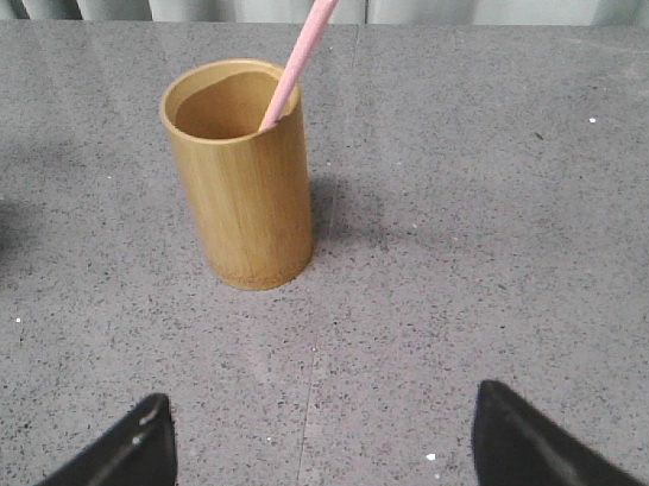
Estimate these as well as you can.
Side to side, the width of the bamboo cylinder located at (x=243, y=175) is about 0.073 metres.
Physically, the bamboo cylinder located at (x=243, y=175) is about 0.147 metres in length.
